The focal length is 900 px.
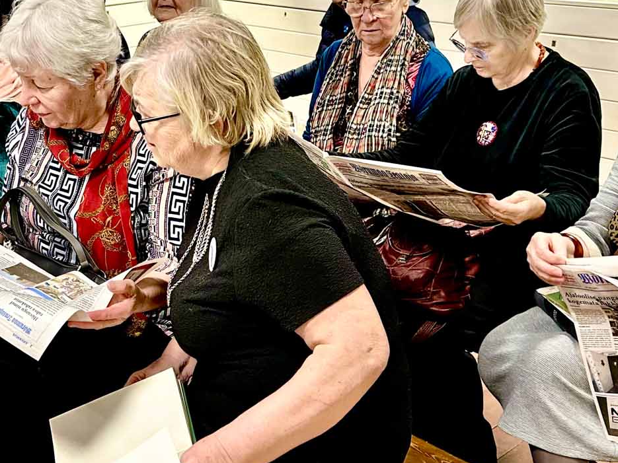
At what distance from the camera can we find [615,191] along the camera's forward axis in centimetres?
227

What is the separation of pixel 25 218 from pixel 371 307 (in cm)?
118

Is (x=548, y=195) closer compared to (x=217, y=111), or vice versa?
(x=217, y=111)

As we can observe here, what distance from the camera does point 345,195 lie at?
5.42 ft

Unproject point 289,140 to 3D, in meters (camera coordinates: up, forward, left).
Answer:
(0.17, 1.68, 0.04)

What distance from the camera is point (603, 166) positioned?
4659 millimetres

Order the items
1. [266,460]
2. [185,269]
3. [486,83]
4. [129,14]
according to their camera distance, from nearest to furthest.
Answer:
[266,460] < [185,269] < [486,83] < [129,14]

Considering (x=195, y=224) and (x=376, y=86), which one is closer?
(x=195, y=224)

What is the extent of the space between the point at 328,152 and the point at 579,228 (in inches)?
41.4

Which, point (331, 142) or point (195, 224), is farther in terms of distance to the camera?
point (331, 142)

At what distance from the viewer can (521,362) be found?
82.4 inches

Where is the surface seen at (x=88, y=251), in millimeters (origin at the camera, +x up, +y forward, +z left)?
(-50, 2200, 542)

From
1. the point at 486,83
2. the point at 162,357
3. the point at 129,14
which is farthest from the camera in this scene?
the point at 129,14

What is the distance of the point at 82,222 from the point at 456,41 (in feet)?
3.77

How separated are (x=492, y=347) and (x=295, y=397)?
875 mm

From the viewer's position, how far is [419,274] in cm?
250

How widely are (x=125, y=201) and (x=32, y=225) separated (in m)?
0.29

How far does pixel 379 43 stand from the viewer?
9.67 feet

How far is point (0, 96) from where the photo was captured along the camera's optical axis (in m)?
2.53

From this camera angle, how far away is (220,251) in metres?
1.59

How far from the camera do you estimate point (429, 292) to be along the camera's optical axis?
249 cm

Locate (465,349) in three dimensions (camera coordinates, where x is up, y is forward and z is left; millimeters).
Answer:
(-338, 2587, -445)

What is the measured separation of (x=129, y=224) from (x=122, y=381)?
0.38 metres
